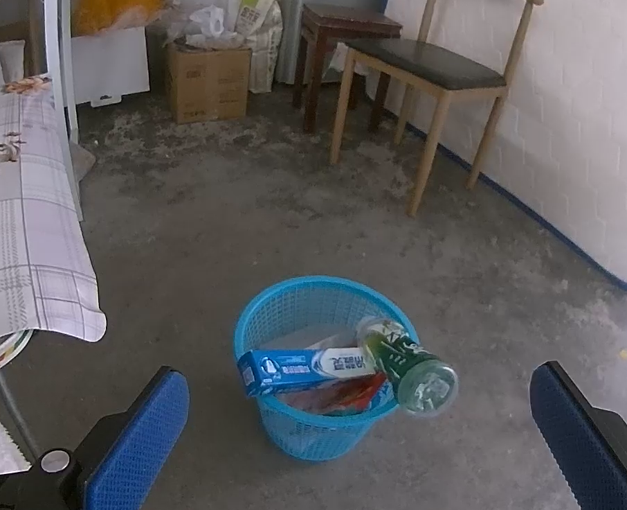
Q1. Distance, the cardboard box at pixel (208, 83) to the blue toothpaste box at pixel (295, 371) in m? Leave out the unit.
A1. 1.254

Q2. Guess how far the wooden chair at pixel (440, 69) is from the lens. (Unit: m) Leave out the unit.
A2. 0.998

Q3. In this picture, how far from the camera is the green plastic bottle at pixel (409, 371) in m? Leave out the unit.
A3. 0.439

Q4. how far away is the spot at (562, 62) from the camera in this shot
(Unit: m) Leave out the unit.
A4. 1.044

